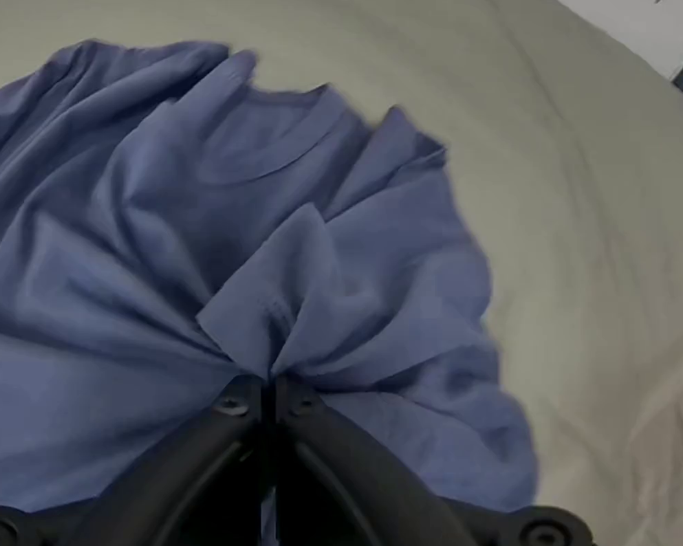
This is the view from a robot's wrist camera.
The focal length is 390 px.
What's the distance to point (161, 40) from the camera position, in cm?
24.4 centimetres
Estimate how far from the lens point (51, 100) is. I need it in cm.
17.7 centimetres
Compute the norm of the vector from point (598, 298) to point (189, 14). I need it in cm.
40.2 centimetres
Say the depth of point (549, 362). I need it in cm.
21.8 centimetres
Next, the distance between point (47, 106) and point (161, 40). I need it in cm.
11.5 centimetres
